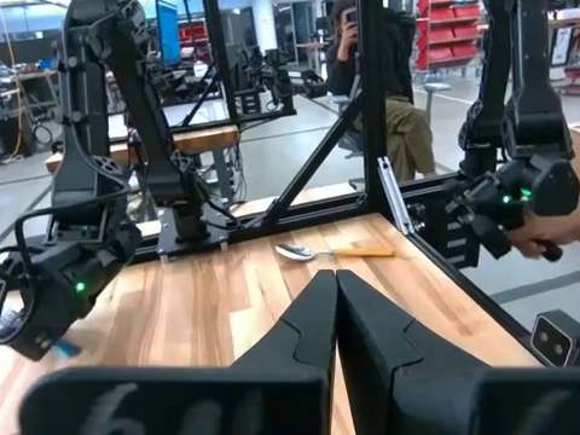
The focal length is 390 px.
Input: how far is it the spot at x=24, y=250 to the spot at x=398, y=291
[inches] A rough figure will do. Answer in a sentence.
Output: A straight line from the spot at x=24, y=250 to the spot at x=398, y=291 would be 18 inches long.
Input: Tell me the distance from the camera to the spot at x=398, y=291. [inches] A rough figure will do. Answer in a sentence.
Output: From where the picture was taken, the spot at x=398, y=291 is about 22 inches away.
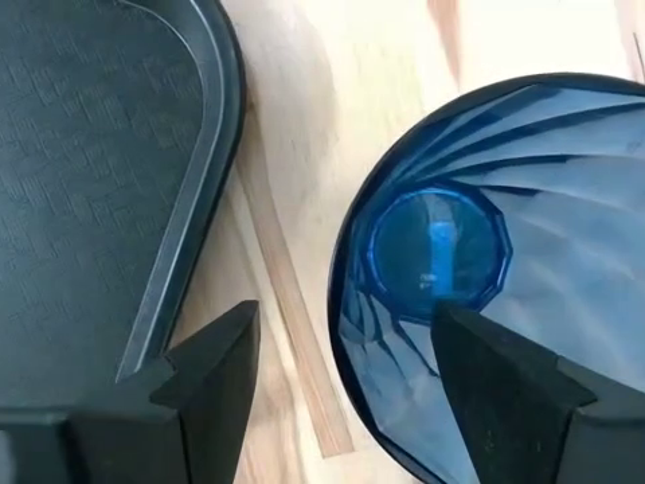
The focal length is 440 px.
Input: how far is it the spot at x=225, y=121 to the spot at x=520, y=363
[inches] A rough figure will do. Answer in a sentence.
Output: A straight line from the spot at x=225, y=121 to the spot at x=520, y=363 would be 6 inches long.
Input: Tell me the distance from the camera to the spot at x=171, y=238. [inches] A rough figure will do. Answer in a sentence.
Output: From where the picture was taken, the spot at x=171, y=238 is about 8 inches away.
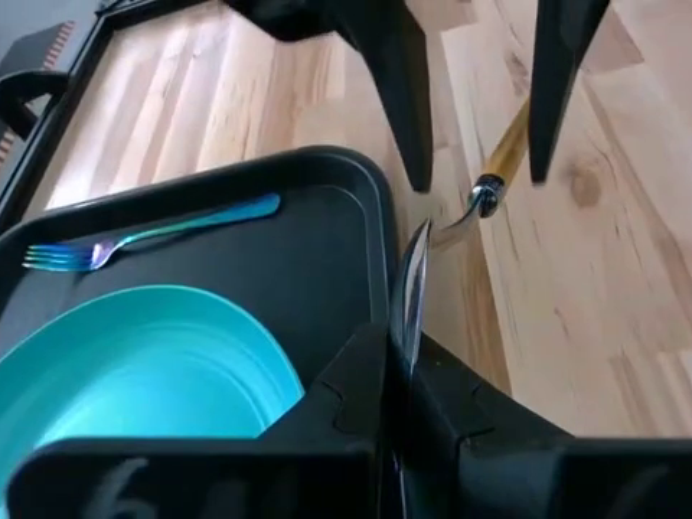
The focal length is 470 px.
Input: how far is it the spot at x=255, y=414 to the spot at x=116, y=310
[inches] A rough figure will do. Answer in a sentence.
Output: A straight line from the spot at x=255, y=414 to the spot at x=116, y=310 would be 5 inches long.
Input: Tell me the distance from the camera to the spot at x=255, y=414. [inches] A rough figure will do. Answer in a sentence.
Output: From where the picture was taken, the spot at x=255, y=414 is about 10 inches away.
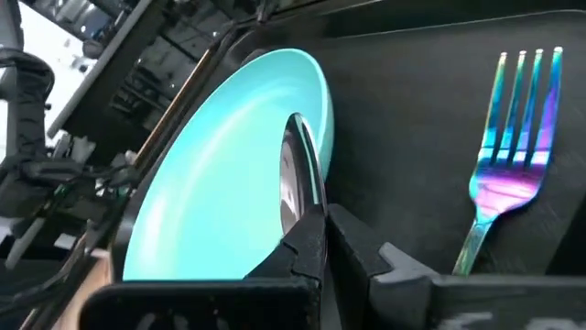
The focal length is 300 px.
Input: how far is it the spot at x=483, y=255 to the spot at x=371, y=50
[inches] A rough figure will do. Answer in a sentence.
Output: A straight line from the spot at x=483, y=255 to the spot at x=371, y=50 would be 7 inches long.
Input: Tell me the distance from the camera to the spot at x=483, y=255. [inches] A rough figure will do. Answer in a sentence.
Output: From where the picture was taken, the spot at x=483, y=255 is about 5 inches away.
